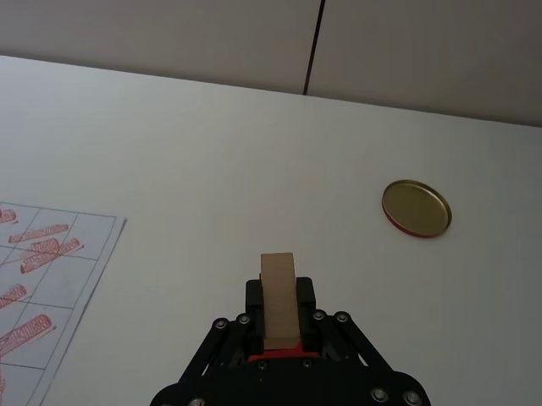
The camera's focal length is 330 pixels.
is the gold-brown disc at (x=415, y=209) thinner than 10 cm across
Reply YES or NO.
YES
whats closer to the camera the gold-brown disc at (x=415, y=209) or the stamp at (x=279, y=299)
stamp
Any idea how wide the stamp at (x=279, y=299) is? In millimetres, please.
16
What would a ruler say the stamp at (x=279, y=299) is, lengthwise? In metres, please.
0.046
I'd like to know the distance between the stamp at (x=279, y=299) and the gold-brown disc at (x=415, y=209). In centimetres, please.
19.1
